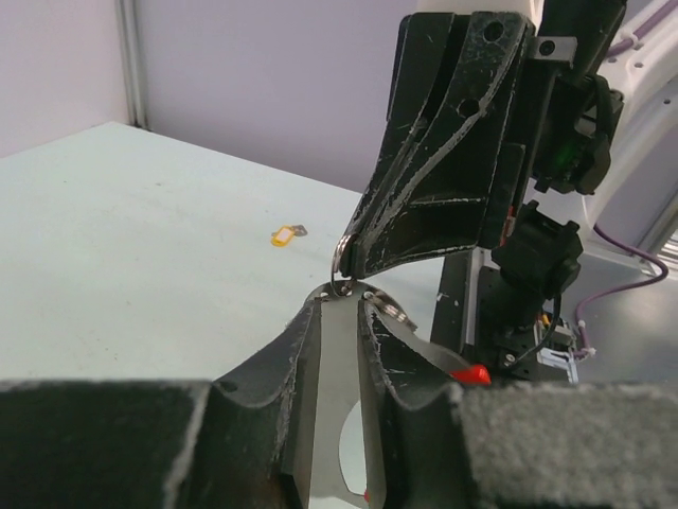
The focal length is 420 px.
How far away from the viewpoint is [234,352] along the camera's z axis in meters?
0.415

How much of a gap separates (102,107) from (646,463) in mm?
965

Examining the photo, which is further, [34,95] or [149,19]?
[149,19]

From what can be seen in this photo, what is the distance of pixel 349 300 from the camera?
0.152m

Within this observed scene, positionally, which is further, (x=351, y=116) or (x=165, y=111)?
(x=165, y=111)

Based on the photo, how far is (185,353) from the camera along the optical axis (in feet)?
1.324

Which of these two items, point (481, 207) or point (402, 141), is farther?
point (481, 207)

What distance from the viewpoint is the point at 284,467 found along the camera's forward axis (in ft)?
0.205

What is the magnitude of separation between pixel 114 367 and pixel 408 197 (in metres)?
0.343

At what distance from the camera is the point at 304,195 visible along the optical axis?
71.5 centimetres

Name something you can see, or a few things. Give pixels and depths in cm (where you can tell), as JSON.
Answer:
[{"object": "thin metal ring", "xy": [341, 273]}, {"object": "yellow-headed key", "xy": [285, 235], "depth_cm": 60.0}]

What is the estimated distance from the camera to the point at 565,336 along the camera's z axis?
1.679 feet

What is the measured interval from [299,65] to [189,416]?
31.30 inches

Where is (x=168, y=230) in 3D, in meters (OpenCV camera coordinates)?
(-0.238, -0.037, 0.564)

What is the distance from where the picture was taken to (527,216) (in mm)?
441

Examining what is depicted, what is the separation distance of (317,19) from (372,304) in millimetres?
693

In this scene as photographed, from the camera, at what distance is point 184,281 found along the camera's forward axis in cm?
48.6

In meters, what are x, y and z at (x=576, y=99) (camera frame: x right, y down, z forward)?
(0.153, -0.103, 0.268)
